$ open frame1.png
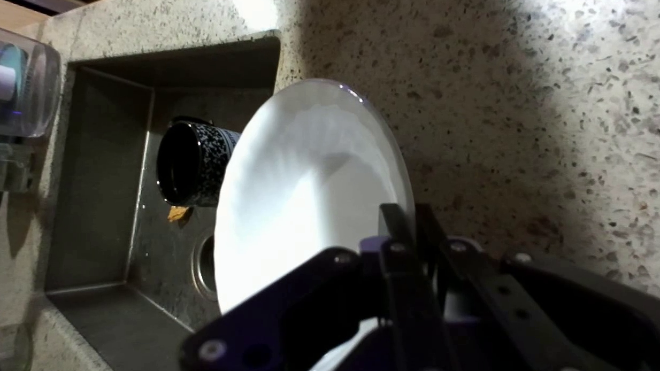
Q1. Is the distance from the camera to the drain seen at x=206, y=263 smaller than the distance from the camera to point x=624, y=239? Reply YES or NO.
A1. NO

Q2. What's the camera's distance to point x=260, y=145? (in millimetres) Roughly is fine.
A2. 257 mm

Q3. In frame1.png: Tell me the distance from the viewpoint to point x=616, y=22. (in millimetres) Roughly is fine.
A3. 174 mm

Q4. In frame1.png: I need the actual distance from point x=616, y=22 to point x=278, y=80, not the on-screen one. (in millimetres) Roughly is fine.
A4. 215 mm

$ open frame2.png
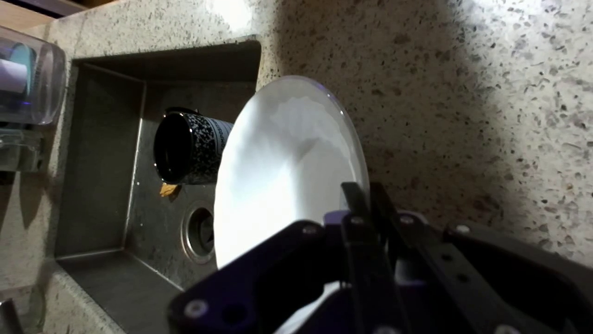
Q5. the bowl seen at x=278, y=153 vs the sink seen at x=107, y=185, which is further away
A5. the sink

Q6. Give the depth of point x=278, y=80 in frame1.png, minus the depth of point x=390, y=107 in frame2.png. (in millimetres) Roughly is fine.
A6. 75 mm

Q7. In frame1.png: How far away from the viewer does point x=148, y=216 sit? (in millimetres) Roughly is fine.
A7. 730 mm

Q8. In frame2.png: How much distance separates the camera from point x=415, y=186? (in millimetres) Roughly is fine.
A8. 220 mm

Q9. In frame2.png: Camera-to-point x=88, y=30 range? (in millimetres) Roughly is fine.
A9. 586 mm

